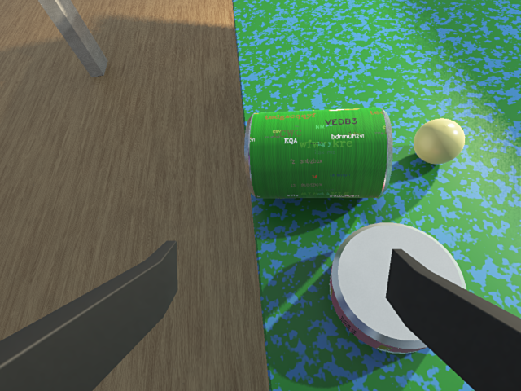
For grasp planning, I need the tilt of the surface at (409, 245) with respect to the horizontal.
0°
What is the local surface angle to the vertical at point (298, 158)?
47°
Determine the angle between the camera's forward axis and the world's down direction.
33°
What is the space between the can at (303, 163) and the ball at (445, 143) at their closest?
3.4 cm
